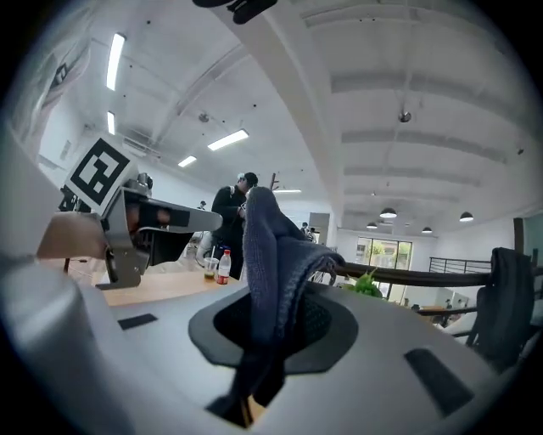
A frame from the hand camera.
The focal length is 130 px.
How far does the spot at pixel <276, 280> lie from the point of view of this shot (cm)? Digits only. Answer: 8
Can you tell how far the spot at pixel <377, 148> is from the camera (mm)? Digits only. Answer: 2486
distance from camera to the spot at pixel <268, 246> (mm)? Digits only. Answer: 85
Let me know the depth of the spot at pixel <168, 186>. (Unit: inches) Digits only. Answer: 162
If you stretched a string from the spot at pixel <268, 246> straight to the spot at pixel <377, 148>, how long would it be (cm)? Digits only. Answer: 395
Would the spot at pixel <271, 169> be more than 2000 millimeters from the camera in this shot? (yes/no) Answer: Yes
